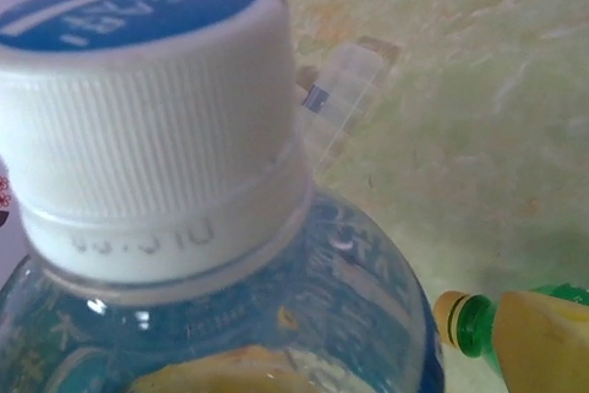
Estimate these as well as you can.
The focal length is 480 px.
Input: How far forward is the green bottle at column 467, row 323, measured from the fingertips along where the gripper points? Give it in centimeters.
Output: 11.3 centimeters
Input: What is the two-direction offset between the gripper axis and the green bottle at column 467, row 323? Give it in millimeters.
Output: 102 millimeters to the right, then 121 millimeters down
